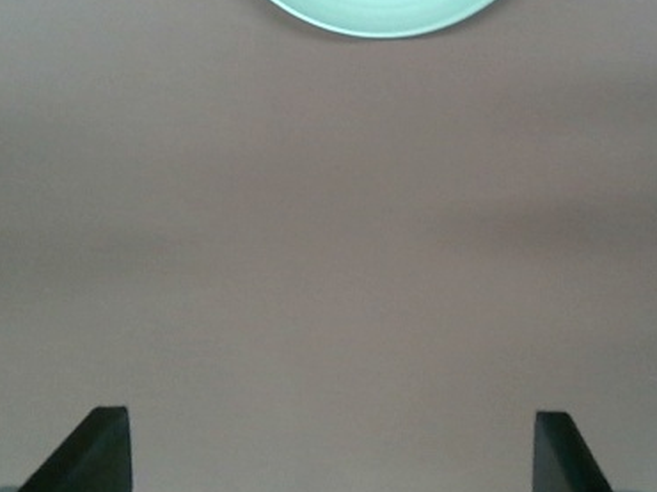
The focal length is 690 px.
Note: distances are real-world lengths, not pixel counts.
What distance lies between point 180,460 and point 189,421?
0.038 meters

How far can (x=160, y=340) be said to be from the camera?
21.21 inches

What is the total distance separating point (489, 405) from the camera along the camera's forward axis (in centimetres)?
53.0

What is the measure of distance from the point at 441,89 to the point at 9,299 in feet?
1.168

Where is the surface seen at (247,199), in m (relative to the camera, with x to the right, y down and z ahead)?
(-0.056, -0.033, 0.490)

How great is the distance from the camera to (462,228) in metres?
0.480

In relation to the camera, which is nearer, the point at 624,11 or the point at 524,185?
the point at 624,11

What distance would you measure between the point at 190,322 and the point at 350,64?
0.743 ft

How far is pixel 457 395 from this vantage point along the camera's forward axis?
1.736 ft

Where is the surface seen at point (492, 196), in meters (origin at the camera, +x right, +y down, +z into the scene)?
(0.114, -0.035, 0.470)

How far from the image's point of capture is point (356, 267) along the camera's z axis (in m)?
0.500

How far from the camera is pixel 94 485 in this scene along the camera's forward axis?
0.141 metres

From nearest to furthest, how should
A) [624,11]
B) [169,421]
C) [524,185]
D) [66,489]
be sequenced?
[66,489] < [624,11] < [524,185] < [169,421]

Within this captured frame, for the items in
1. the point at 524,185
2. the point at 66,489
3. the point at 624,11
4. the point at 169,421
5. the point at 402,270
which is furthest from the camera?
the point at 169,421

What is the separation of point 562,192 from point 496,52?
0.108 metres

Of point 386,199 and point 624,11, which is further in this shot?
point 386,199

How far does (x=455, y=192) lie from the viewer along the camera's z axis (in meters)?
0.472

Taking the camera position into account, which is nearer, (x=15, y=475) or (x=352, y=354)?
(x=352, y=354)

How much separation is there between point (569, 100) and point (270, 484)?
378 mm

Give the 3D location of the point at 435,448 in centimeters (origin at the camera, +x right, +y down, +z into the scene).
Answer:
(8.5, 15.7, 54.9)

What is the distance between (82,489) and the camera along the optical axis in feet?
0.444

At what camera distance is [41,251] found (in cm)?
52.2

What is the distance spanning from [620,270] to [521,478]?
18.8 cm
